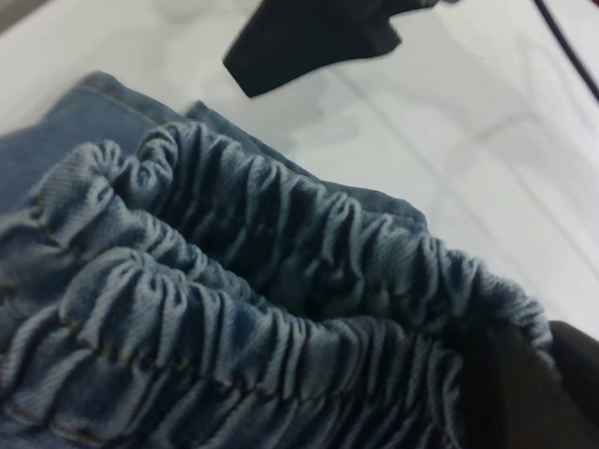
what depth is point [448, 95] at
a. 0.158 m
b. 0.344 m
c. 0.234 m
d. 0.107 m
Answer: b
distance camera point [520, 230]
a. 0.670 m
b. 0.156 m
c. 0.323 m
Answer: c
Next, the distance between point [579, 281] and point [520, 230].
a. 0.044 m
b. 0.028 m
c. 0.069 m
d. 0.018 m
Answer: a
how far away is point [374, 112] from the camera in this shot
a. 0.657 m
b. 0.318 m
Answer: b
